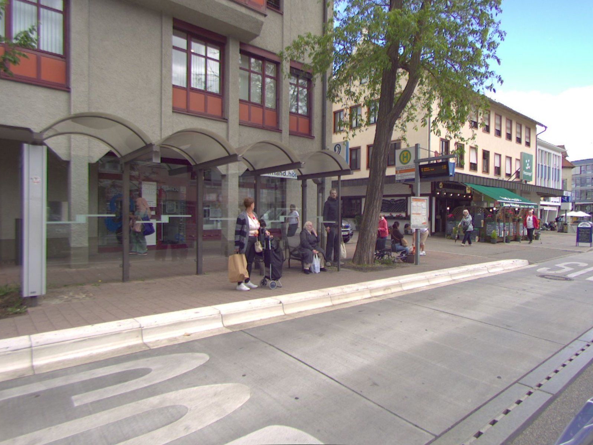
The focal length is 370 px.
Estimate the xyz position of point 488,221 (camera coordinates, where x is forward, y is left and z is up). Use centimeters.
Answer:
(1943, -1027, 4)

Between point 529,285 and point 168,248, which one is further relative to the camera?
point 168,248

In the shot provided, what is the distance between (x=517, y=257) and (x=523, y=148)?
907 inches

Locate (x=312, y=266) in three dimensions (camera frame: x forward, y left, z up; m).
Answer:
(8.82, -0.40, -1.00)

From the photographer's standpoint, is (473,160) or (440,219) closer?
(440,219)

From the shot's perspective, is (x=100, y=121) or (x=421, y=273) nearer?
(x=421, y=273)

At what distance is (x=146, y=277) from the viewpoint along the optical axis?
299 inches

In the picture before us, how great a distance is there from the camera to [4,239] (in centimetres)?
953

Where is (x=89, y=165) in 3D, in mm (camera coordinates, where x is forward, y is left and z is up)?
(10679, 5955, 1563)

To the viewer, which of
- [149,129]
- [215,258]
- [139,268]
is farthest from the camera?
[215,258]

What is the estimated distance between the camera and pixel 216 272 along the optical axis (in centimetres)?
825

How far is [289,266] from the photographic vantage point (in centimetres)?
942

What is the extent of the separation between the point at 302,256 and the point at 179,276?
2.80m

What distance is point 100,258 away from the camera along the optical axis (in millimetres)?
9998

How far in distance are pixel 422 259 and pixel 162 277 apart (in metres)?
7.92

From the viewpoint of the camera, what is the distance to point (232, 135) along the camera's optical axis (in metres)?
11.0

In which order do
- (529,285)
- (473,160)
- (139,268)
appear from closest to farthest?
(529,285) → (139,268) → (473,160)

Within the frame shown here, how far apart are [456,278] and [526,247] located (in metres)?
10.7

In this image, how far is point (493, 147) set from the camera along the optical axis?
2798cm

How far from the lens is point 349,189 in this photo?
90.6ft

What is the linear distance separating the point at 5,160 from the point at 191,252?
5.16 metres

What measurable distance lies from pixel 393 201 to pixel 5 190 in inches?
801

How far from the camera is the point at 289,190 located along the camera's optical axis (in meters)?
15.3
